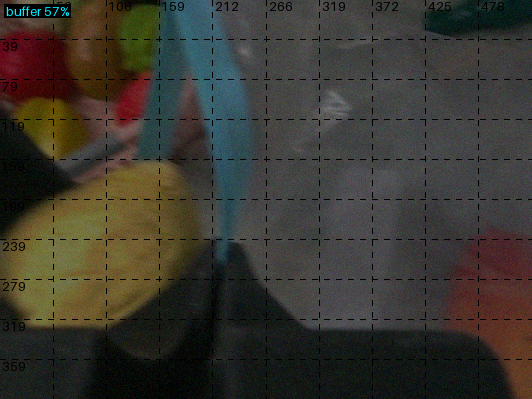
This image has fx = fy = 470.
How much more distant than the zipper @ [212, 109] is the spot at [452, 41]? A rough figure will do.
approx. 21 cm
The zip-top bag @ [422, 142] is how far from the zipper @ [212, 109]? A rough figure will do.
approx. 24 cm
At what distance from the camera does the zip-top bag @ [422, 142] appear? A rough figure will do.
approx. 33 cm
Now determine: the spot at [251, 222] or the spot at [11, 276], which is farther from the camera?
the spot at [251, 222]
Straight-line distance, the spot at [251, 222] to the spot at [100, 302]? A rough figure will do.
approx. 24 cm
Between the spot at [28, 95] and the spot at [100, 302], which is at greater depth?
the spot at [28, 95]
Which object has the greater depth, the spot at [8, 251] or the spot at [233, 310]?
the spot at [8, 251]
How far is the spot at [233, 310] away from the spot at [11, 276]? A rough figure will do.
approx. 7 cm
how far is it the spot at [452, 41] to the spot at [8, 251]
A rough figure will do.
approx. 33 cm
